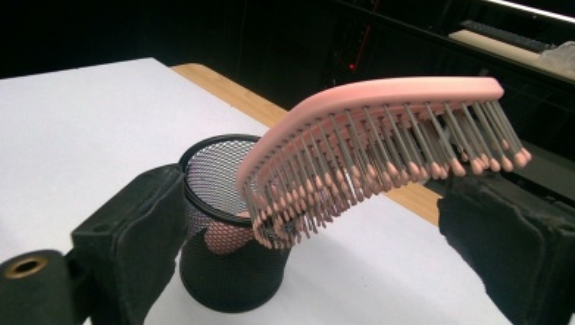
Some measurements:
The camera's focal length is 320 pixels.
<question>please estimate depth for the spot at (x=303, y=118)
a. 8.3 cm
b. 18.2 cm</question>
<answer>a. 8.3 cm</answer>
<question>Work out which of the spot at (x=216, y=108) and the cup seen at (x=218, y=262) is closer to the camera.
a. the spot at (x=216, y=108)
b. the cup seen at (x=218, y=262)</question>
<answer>b. the cup seen at (x=218, y=262)</answer>
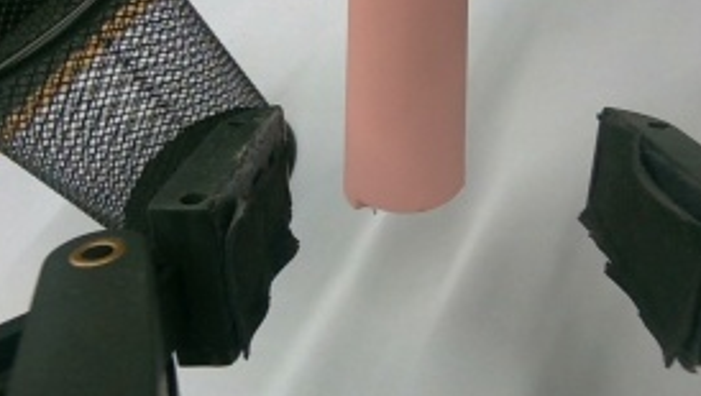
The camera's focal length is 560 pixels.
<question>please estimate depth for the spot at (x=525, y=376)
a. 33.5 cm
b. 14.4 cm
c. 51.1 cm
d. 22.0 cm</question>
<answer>b. 14.4 cm</answer>
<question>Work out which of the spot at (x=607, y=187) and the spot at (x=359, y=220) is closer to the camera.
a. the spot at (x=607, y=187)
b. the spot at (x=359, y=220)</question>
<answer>a. the spot at (x=607, y=187)</answer>
